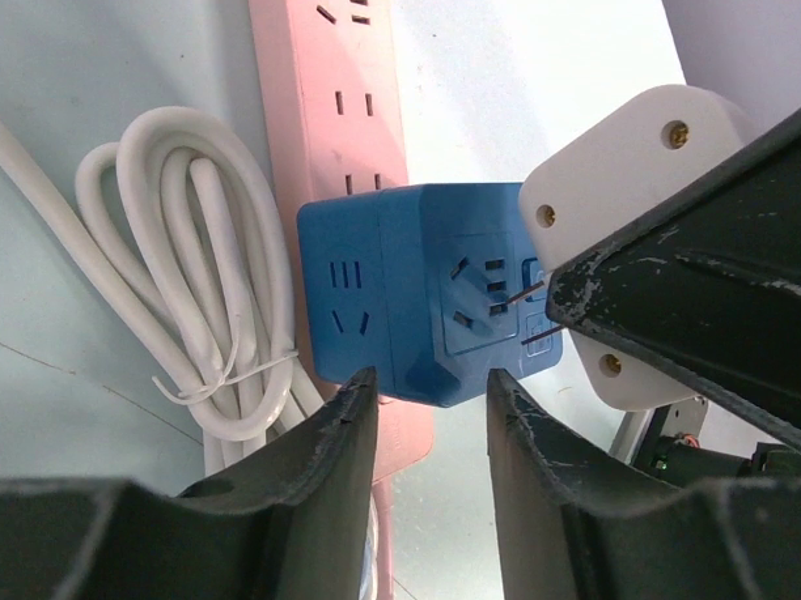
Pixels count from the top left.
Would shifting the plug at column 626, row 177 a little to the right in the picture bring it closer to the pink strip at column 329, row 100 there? No
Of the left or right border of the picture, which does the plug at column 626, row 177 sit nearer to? Right
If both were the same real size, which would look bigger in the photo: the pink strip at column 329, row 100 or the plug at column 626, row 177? The plug
